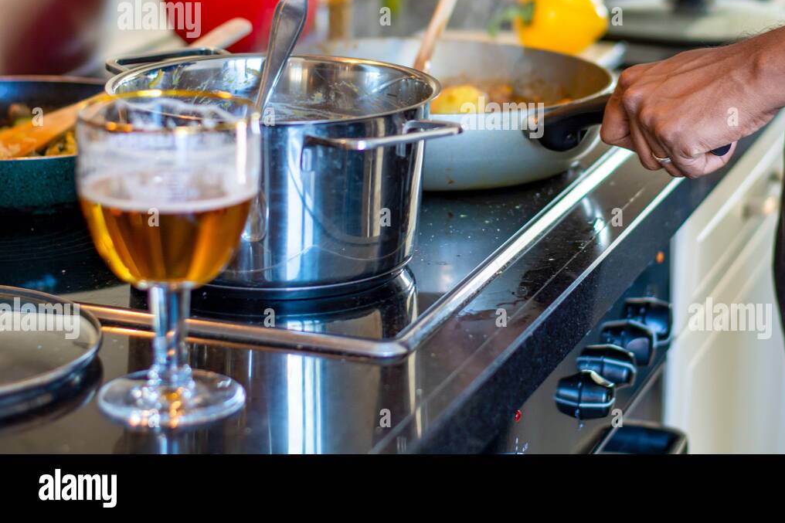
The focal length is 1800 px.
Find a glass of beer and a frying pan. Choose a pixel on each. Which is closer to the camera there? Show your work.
Glass of beer: pixel (167, 229), depth: about 100.8 cm
Frying pan: pixel (501, 131), depth: about 139.4 cm
Depths: 100.8 < 139.4
Answer: glass of beer
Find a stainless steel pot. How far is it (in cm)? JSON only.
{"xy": [322, 165], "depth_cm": 115.4}
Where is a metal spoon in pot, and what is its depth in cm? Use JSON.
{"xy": [270, 79], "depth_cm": 123.1}
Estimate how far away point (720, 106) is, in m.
1.251
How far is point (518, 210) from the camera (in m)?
1.401
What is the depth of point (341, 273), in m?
1.196
